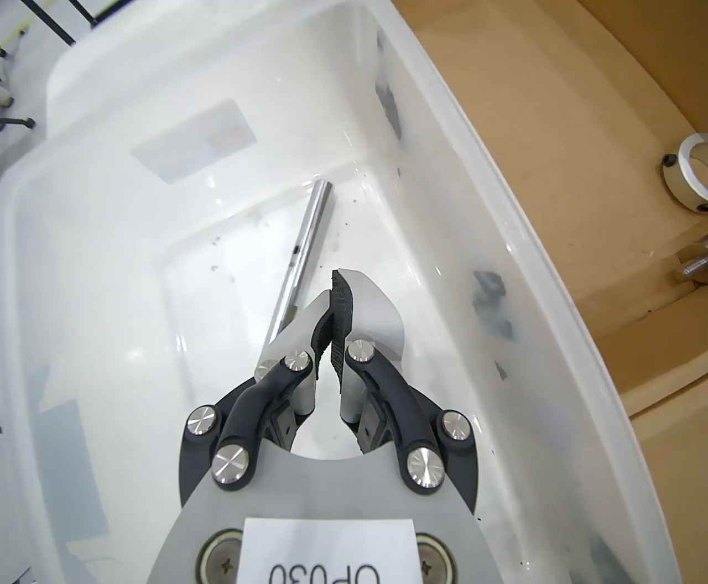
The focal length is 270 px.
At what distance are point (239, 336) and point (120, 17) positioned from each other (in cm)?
41.2

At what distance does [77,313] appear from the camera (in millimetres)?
218

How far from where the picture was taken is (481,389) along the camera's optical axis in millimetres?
143

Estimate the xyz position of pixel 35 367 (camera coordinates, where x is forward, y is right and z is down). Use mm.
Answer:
(221, -257, 69)

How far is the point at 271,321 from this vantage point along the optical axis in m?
0.181

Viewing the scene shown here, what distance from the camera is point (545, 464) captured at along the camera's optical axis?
0.324ft

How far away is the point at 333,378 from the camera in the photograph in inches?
6.51

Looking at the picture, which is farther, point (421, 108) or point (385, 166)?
point (385, 166)

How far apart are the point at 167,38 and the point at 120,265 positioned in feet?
0.792

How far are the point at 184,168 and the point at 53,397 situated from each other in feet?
0.725

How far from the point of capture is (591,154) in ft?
0.517

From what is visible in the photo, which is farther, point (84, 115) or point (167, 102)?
point (84, 115)

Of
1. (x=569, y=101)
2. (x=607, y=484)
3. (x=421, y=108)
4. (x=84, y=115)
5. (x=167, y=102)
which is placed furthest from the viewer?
(x=84, y=115)

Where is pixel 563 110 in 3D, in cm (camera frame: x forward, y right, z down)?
(16.5, 15.5, -11.9)

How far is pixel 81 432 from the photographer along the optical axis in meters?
0.200

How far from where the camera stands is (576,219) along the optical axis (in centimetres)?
15.3

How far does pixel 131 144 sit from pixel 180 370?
0.143 metres

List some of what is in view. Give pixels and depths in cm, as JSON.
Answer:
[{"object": "bin", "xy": [525, 261], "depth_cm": 7.0}]
